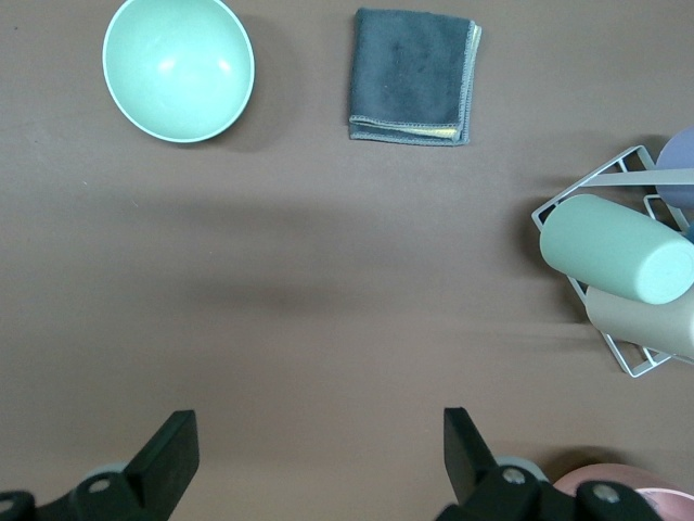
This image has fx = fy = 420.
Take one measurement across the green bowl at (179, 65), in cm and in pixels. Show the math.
Actual size ≈ 13.1 cm
Opposite edges: (104, 71), (254, 71)
Size in pixels = 254 − 104 = 150 px
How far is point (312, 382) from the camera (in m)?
0.489
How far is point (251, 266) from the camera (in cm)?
46.4
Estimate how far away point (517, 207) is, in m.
0.453
